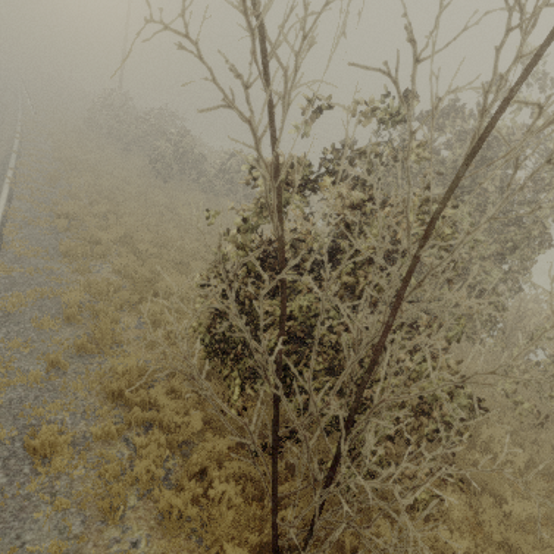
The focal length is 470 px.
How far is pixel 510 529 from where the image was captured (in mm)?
7583

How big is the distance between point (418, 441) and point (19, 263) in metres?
11.5

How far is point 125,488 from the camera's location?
22.8 ft

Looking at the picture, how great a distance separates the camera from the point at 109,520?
633cm

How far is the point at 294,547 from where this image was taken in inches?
256

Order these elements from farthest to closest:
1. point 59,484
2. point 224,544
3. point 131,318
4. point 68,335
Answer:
1. point 131,318
2. point 68,335
3. point 59,484
4. point 224,544

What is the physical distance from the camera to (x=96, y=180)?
23428 millimetres

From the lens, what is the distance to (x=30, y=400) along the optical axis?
8335 mm

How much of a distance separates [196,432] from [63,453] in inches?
77.1

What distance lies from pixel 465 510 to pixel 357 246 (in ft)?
19.8

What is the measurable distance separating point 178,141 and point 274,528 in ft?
77.0

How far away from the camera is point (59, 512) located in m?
6.39

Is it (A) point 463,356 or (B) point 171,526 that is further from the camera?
(A) point 463,356

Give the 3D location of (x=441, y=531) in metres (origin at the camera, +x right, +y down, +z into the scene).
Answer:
(2.46, 3.79, 6.73)

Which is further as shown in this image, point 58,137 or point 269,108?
point 58,137

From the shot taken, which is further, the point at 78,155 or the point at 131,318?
the point at 78,155

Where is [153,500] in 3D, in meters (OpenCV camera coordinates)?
(-1.77, 3.25, 6.84)

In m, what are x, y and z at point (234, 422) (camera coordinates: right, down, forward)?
(-0.73, 2.59, 8.31)

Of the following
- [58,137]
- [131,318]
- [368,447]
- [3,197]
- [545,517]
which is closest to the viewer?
[368,447]

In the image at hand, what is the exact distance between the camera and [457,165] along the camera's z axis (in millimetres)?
11740

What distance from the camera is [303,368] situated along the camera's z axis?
23.2ft

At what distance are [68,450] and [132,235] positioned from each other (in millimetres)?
10356
